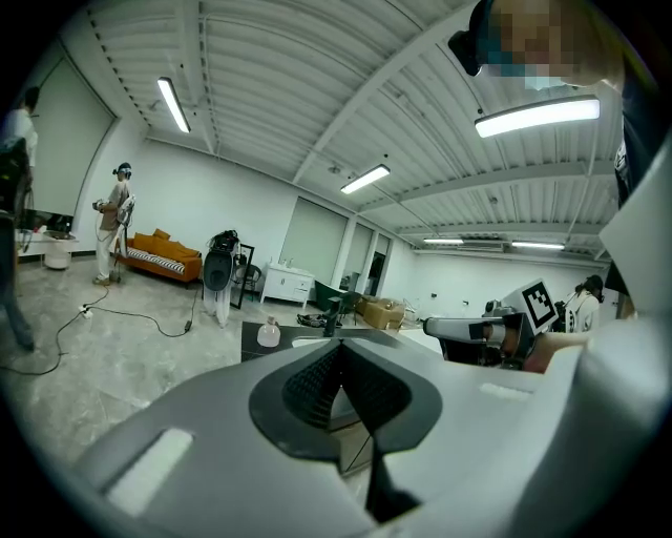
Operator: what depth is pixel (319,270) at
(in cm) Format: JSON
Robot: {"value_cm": 403}
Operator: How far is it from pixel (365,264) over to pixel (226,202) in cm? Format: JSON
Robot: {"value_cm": 391}
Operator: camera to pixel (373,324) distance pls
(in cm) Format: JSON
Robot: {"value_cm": 342}
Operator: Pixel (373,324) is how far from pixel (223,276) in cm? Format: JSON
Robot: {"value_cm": 304}
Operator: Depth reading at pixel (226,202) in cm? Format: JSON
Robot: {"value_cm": 274}
